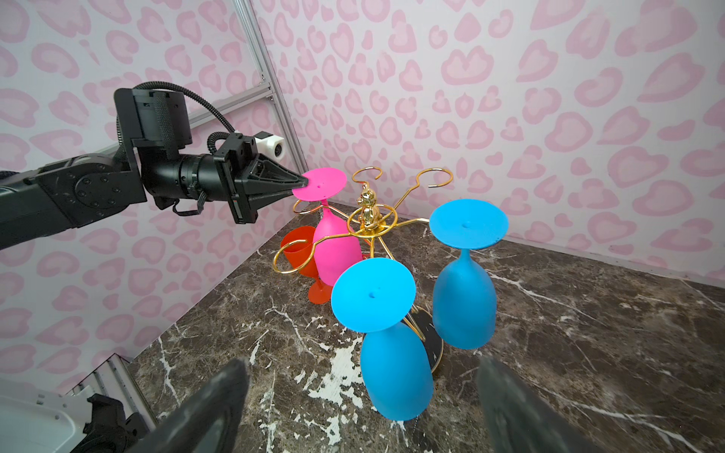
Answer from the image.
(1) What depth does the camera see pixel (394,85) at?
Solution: It's about 62.4 centimeters away.
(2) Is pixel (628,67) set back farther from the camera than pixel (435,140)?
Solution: Nope.
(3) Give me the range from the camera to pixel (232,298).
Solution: About 70.0 centimeters from the camera.
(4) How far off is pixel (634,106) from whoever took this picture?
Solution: It's 41.9 centimeters away.
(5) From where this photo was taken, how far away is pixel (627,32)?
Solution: The camera is 38.2 centimeters from pixel (627,32).
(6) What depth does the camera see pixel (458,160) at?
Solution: 63.9 centimeters.
